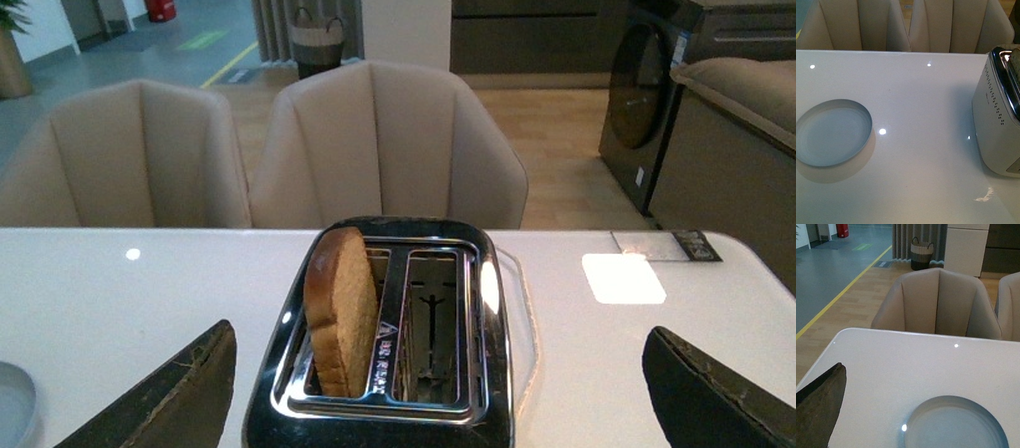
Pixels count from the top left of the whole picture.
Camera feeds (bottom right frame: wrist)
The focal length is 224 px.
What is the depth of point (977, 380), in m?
0.596
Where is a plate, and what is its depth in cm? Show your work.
Position in the image: (957, 428)
Edges: (906, 425), (1000, 425)
Apparent size = 1000 − 906 = 94 px
True size ≈ 19.4 cm
Depth = focal length × true size / apparent size = 224 × 19.4 / 94 = 46.2 cm
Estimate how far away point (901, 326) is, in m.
0.883
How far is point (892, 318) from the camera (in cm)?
84.8
